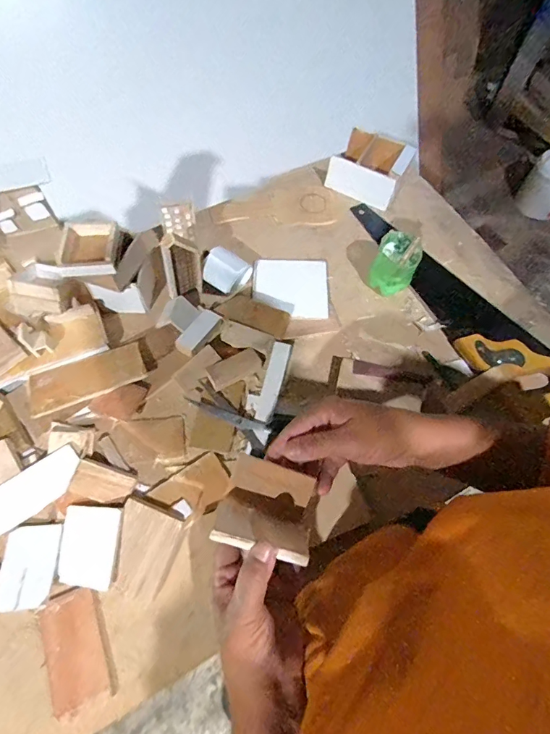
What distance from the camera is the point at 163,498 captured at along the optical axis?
17.88 inches

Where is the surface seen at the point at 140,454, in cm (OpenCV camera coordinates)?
(-15.6, 10.2, 48.2)

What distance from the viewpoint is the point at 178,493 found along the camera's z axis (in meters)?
0.46

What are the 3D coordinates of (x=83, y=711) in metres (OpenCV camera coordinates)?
(-0.174, 0.313, 0.378)

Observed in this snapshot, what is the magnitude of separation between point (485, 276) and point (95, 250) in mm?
532

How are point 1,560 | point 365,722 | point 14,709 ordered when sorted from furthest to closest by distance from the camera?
point 1,560, point 14,709, point 365,722

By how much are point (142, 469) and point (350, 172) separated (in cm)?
52.0

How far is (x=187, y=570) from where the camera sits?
431 millimetres

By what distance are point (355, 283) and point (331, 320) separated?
0.274 ft

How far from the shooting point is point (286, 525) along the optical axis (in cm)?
35.8

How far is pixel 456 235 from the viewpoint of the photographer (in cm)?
64.6

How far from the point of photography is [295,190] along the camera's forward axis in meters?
0.67

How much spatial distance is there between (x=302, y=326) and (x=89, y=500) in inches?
12.84

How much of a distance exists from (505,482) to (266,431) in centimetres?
24.7

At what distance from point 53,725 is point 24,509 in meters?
0.19

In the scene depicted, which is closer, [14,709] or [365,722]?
[365,722]

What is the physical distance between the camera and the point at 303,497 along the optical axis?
1.198 feet

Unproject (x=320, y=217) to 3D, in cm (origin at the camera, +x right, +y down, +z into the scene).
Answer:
(7.1, -23.3, 65.1)

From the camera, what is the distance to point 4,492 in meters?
0.44

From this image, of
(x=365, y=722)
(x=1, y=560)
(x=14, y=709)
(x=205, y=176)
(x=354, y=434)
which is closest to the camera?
(x=365, y=722)

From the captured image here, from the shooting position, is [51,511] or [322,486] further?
[51,511]

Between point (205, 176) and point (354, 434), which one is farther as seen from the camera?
point (205, 176)

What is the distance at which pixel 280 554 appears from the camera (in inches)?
12.79
